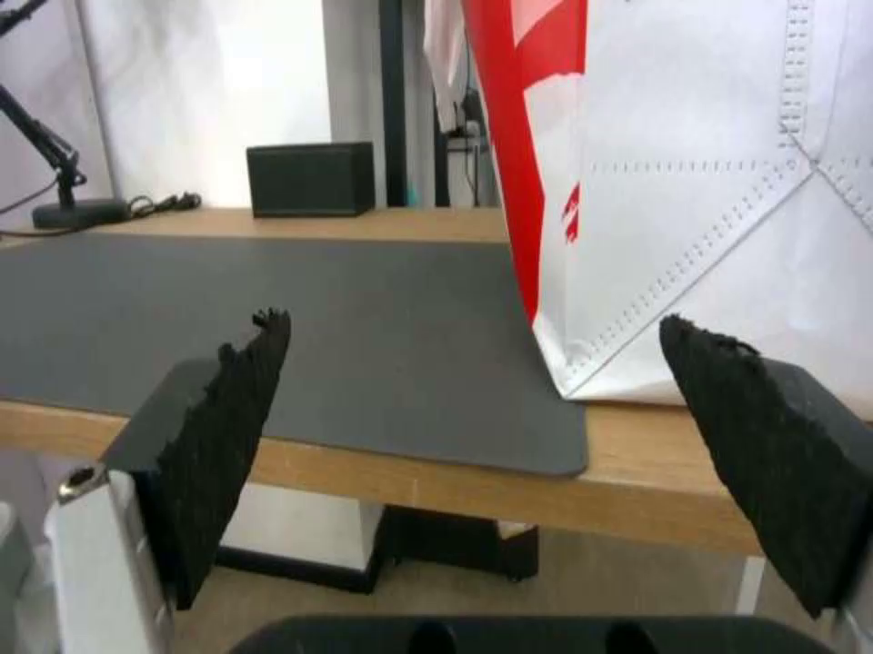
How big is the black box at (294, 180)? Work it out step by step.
Real span ≈ 22.6 cm
Endpoints: (249, 182), (373, 178)
Span in pixels = √((373 − 249)² + (182 − 178)²) = 124 px
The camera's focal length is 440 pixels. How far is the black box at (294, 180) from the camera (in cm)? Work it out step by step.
Depth = focal length × real span ÷ span in pixels = 440 × 22.6 ÷ 124 = 80.2 cm
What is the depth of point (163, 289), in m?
0.491
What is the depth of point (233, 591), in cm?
121.7
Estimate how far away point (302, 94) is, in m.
0.873
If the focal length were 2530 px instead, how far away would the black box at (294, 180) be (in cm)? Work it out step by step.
Depth = focal length × real span ÷ span in pixels = 2530 × 22.6 ÷ 124 = 461.1 cm
